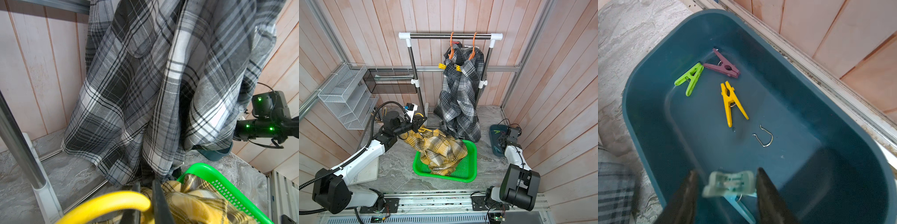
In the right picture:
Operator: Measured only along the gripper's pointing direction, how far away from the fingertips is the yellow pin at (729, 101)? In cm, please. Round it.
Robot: 11
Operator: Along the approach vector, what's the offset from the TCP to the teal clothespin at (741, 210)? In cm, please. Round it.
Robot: 3
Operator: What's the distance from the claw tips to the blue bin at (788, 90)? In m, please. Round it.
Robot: 0.11
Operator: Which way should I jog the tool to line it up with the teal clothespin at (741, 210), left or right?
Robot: right
